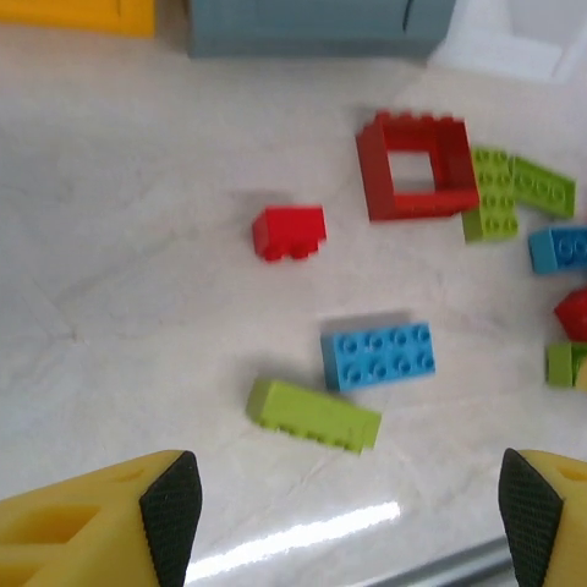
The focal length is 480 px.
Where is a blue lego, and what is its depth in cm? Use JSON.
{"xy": [566, 247], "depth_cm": 34.7}
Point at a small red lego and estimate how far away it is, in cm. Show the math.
Pixel: (292, 231)
Endpoints: (253, 234), (325, 234)
Span in pixels = 325 - 253 = 72 px
Actual span: about 3.9 cm
Depth = focal length * actual span / span in pixels = 480 * 3.9 / 72 = 26.0 cm
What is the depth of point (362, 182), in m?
0.306
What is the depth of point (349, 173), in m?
0.302
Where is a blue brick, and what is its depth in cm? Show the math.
Pixel: (382, 355)
Endpoints: (324, 364), (432, 351)
Span in pixels = sqrt((432 - 324)^2 + (364 - 351)^2) = 109 px
Actual span: about 6.6 cm
Depth = focal length * actual span / span in pixels = 480 * 6.6 / 109 = 29.1 cm
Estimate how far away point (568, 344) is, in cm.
33.3
